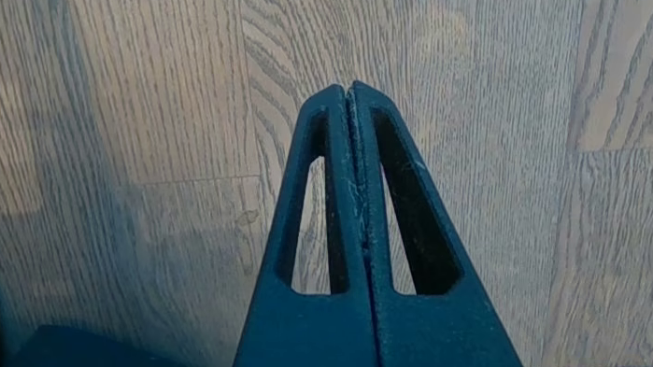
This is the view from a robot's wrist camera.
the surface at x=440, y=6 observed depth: 43.3cm
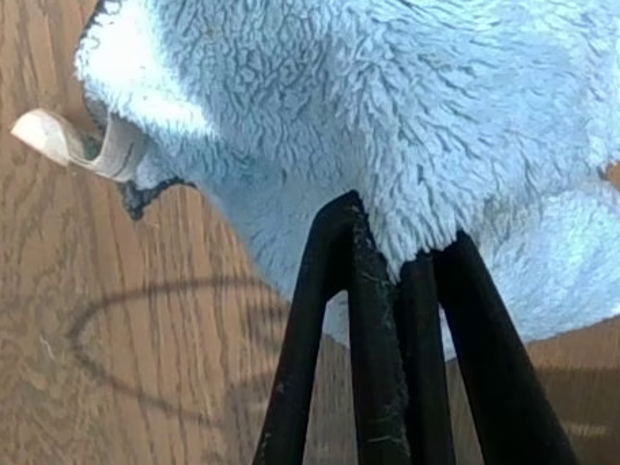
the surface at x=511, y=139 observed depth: 13.1cm
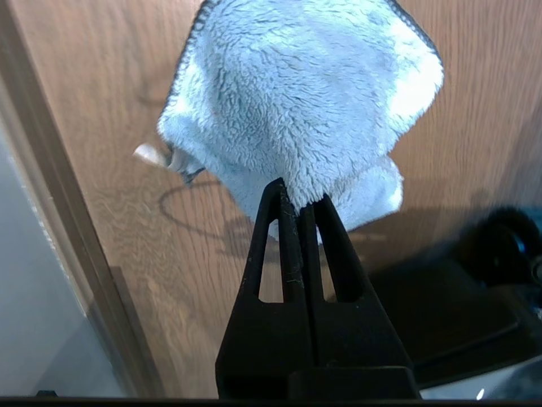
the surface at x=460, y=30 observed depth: 39.9cm
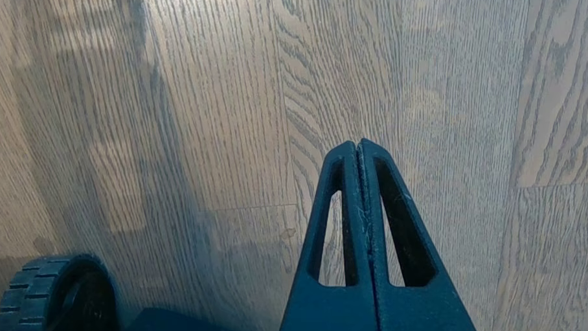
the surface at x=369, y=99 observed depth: 44.2cm
